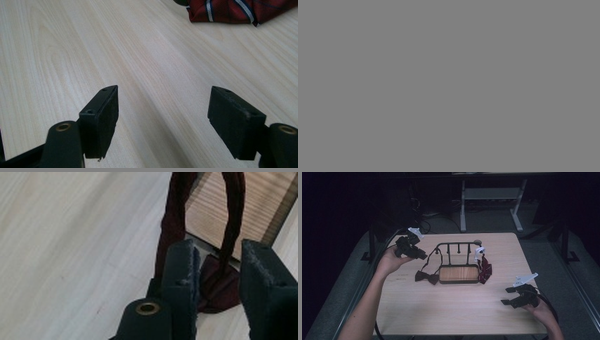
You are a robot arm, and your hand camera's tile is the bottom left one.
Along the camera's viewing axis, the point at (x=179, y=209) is 13 cm out.
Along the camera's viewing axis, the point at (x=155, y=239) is 30 cm out.
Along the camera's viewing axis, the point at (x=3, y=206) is 34 cm out.
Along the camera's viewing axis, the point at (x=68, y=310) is 30 cm out.
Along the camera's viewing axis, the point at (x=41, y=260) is 32 cm out.
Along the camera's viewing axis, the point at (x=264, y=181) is 29 cm out.
